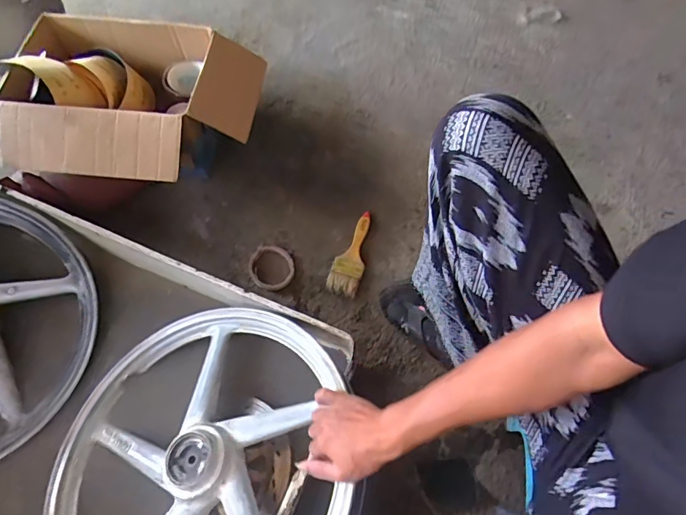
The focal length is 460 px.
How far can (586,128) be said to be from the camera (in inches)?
42.40

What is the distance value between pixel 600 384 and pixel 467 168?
8.90 inches

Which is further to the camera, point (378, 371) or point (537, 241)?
point (378, 371)

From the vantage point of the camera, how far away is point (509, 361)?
0.420 m

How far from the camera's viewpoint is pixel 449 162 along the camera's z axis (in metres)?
0.454

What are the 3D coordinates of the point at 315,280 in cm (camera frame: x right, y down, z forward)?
(-5.1, 4.4, 87.2)

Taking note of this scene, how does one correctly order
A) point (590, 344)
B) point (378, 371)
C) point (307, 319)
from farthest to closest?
point (378, 371), point (307, 319), point (590, 344)

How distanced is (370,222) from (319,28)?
0.544 m

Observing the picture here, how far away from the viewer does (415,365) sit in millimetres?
794

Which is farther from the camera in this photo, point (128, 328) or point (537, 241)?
point (128, 328)

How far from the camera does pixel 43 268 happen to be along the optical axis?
0.841 metres

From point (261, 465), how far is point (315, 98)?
79.2 cm

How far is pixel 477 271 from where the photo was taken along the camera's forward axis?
1.620ft

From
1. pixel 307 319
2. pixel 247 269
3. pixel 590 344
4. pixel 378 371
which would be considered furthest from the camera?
pixel 247 269

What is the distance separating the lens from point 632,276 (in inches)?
14.31

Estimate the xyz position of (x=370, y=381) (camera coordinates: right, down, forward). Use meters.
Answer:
(0.047, 0.216, 0.791)

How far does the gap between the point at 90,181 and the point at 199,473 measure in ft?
1.836

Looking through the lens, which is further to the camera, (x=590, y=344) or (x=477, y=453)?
(x=477, y=453)

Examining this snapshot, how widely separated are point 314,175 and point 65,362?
0.546 metres

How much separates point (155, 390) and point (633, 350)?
65.0 cm

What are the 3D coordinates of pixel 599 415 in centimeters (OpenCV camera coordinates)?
(26.7, 16.5, 46.8)

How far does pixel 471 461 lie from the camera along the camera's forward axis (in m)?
0.715

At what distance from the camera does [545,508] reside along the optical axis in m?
0.481
